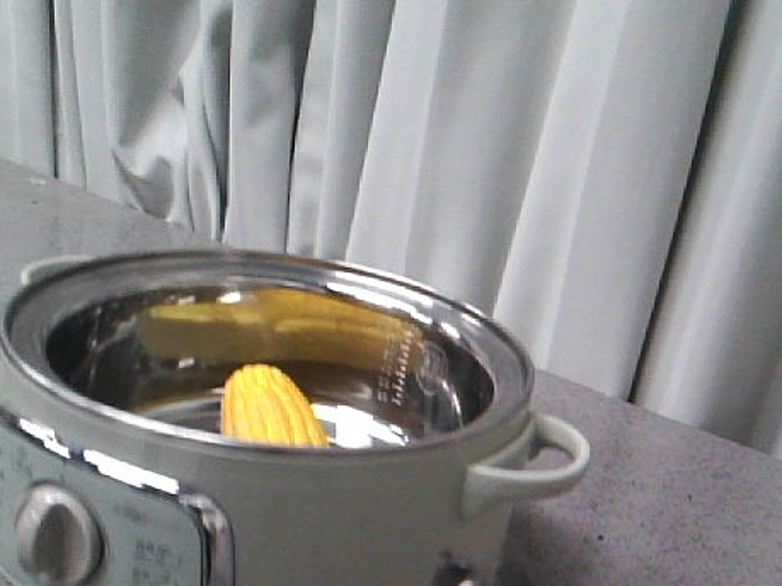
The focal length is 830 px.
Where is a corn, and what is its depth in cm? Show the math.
Position in the image: (264, 407)
Edges: (222, 405), (310, 405)
Apparent size = 310 - 222 = 88 px
Actual size ≈ 4.6 cm
Depth = focal length * actual size / apparent size = 830 * 4.6 / 88 = 43.4 cm
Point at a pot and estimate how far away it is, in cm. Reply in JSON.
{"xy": [200, 561], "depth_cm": 29.8}
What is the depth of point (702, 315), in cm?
70.1
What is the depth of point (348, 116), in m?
0.81
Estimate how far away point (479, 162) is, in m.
0.76
